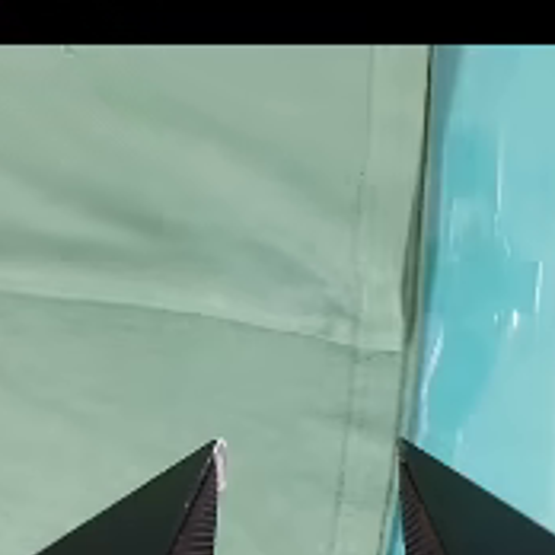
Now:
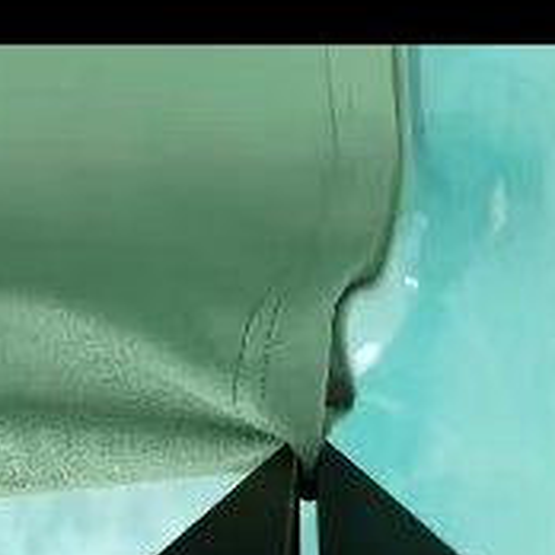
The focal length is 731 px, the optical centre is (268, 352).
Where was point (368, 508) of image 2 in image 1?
on the gripper
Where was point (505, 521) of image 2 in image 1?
out of view
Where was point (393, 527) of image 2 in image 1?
on the gripper
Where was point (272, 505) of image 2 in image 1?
on the gripper
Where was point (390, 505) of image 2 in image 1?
on the gripper
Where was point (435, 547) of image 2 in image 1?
on the gripper
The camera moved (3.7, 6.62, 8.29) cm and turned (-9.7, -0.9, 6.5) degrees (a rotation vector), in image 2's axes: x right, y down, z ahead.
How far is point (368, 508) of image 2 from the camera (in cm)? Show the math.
Match in image 1: it moves with the camera, so can't triangulate
Depth by eye ≈ 13.0 cm
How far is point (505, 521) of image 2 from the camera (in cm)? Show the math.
Match in image 1: out of view, so can't triangulate
Depth by eye ≈ 34.3 cm
